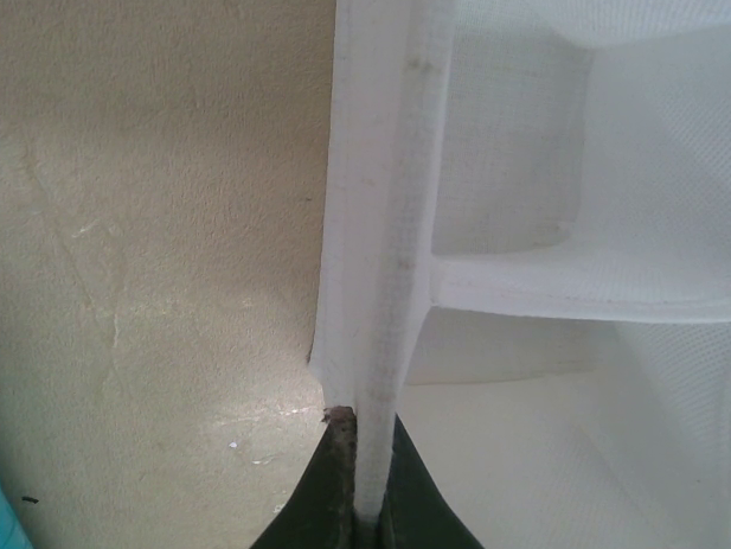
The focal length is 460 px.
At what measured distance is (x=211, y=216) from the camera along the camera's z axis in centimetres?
14.3

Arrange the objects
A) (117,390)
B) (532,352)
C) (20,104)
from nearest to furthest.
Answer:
(20,104) → (117,390) → (532,352)

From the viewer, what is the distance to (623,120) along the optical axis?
0.15 metres

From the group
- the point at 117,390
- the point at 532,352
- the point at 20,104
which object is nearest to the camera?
the point at 20,104

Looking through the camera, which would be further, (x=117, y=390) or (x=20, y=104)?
(x=117, y=390)

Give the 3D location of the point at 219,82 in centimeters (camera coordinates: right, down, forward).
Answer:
(-4.2, -5.6, 13.2)

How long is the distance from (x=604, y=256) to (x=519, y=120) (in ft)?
0.19

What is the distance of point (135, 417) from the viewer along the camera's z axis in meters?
0.16

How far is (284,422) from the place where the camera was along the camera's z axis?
171 mm

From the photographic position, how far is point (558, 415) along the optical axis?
191 millimetres

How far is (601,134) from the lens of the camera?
0.16m

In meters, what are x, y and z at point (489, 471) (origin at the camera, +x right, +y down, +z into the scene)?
(0.051, 0.080, 0.190)

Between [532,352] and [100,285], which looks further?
[532,352]

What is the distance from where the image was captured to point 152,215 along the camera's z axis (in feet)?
0.46

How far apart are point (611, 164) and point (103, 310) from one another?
17.6 cm

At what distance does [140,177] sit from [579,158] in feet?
0.47

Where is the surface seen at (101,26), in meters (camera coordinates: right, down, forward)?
(-0.071, -0.067, 0.121)

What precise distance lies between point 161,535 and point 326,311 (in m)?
0.11

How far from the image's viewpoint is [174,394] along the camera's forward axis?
6.24 inches

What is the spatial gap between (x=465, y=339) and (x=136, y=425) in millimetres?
121

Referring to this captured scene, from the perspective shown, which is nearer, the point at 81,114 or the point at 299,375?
the point at 81,114

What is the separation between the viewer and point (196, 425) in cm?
16.4

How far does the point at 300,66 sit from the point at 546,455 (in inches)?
6.99
